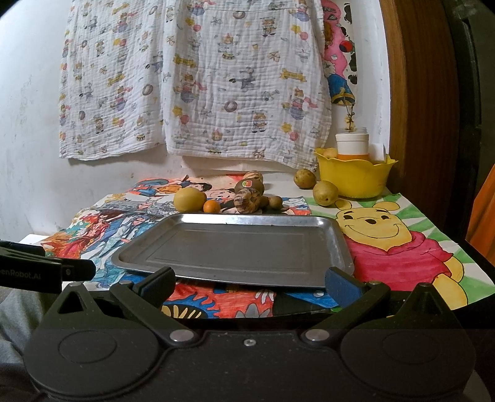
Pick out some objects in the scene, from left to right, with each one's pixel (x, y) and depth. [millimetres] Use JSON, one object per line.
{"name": "yellow round fruit", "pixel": [186, 199], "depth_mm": 441}
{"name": "small orange fruit", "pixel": [212, 206], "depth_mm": 435}
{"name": "white patterned cloth", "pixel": [238, 79], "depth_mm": 557}
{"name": "silver metal tray", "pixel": [281, 250], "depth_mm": 314}
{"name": "yellow round fruit", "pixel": [304, 179], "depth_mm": 581}
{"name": "yellow round fruit", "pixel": [325, 193], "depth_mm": 453}
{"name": "yellow round fruit", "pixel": [330, 152], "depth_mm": 551}
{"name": "yellow plastic bowl", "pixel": [353, 178], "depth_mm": 465}
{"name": "white plastic container", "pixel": [354, 144], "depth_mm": 472}

